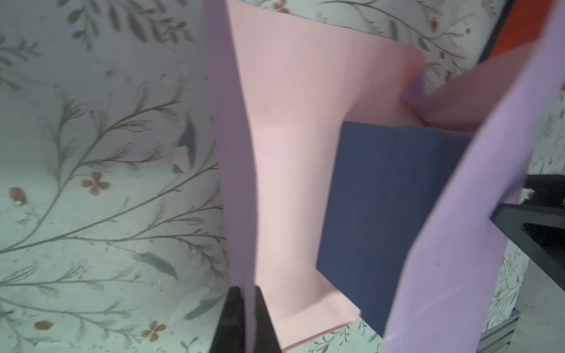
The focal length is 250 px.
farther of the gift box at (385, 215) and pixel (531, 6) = Pixel (531, 6).
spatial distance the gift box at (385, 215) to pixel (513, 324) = 73.7 cm.
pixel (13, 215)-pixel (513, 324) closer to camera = Pixel (13, 215).
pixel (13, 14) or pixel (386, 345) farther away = Pixel (386, 345).
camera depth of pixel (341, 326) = 28.7 cm.
